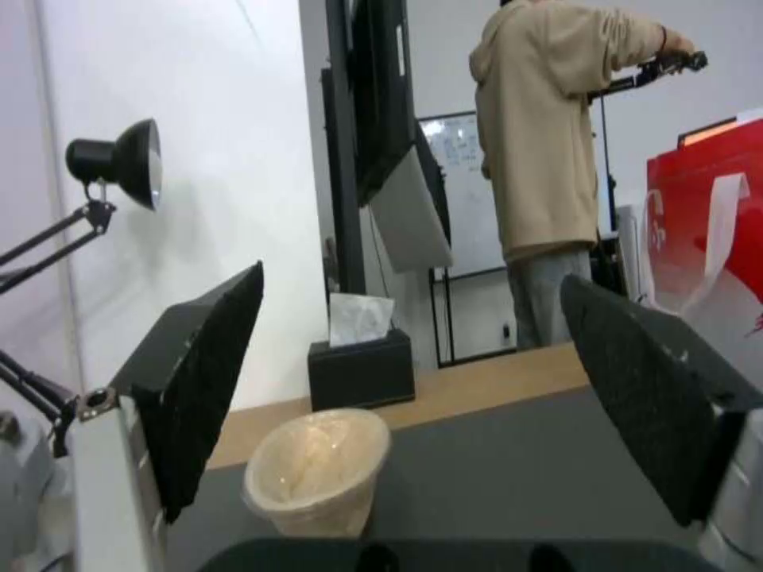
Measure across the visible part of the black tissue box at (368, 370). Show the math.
Actual span ≈ 19.7 cm
Opposite edges: (309, 381), (412, 363)
Apparent span = sqrt((412 - 309)^2 + (381 - 363)^2) = 105 px
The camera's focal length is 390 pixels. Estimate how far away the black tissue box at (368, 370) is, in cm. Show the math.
Depth = focal length * actual span / apparent span = 390 * 19.7 / 105 = 73.2 cm
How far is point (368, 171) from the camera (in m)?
1.075
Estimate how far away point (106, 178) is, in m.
0.658
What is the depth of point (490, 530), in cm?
38.4
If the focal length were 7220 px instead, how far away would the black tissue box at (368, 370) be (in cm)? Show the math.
Depth = focal length * actual span / apparent span = 7220 * 19.7 / 105 = 1354.6 cm
